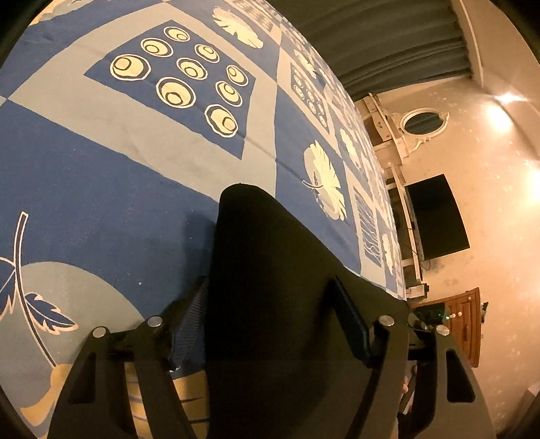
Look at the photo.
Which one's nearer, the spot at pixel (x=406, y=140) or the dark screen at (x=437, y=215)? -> The dark screen at (x=437, y=215).
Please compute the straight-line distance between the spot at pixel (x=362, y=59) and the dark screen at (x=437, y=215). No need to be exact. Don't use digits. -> Two hundred seventeen centimetres.
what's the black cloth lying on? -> the blue and grey patterned fabric
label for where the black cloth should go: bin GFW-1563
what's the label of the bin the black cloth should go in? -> the black cloth should go in bin GFW-1563.
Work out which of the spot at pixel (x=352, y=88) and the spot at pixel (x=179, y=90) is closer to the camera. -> The spot at pixel (x=179, y=90).
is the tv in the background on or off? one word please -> off
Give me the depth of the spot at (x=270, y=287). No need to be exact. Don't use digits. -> Ten centimetres.
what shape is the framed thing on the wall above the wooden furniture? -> it's rounded, like a circle or oval.
